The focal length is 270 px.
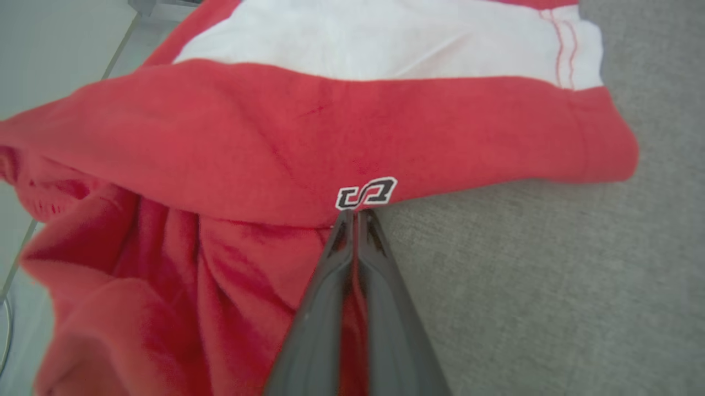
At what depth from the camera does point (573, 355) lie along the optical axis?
0.258 ft

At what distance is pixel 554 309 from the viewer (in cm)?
8.2

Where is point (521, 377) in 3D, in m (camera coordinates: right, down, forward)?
(0.052, 0.053, 0.080)

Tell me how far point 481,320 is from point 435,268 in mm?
22

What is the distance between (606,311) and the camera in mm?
79

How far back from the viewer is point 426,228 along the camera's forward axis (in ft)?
0.303

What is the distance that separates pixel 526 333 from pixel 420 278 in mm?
37

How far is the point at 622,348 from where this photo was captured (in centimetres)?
7.7

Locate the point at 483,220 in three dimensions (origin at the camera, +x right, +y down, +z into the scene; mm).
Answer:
(44, 4, 90)

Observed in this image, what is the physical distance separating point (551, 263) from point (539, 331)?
0.022 metres

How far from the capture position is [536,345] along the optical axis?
81mm

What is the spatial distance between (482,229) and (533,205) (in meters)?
0.019

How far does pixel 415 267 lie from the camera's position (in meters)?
0.090

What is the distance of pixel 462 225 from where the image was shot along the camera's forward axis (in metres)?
0.091

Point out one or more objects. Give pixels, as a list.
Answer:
- broad white band (386, 38)
- garment (330, 132)
